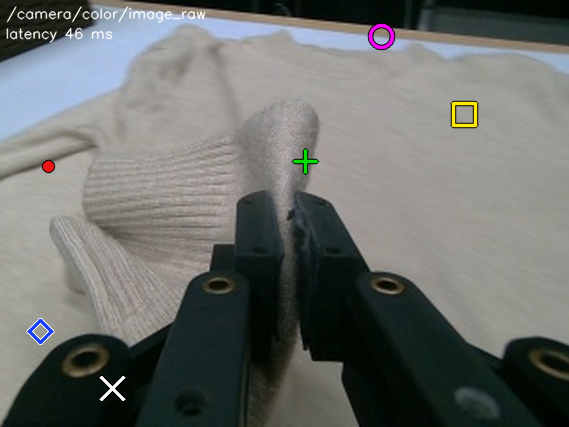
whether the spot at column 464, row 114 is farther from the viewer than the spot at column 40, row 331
yes
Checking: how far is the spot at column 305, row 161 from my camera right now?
roughly 123 millimeters
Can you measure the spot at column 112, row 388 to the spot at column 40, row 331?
roughly 146 millimeters
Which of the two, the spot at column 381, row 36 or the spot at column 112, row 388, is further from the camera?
the spot at column 381, row 36
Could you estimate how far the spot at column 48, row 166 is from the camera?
roughly 262 millimeters
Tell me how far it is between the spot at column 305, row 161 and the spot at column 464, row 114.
roughly 226 millimeters
